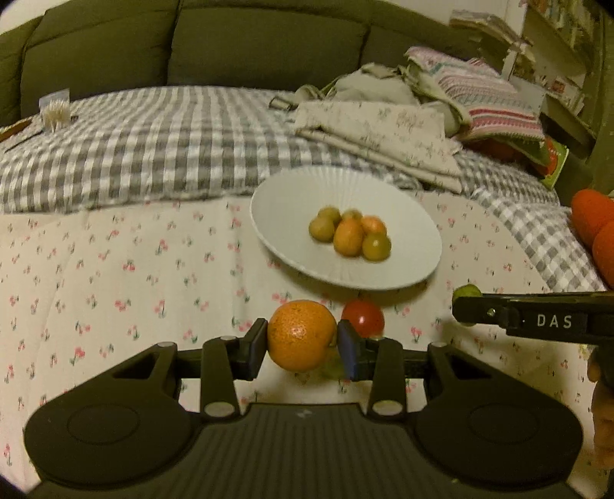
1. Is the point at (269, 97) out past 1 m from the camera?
No
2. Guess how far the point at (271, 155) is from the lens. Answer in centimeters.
Roughly 36.8 cm
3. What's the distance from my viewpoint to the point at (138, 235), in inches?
Roughly 11.1 in
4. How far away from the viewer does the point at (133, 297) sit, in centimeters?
Roughly 22.7 cm
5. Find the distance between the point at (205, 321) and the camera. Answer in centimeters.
Roughly 22.5 cm
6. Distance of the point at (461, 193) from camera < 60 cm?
Yes
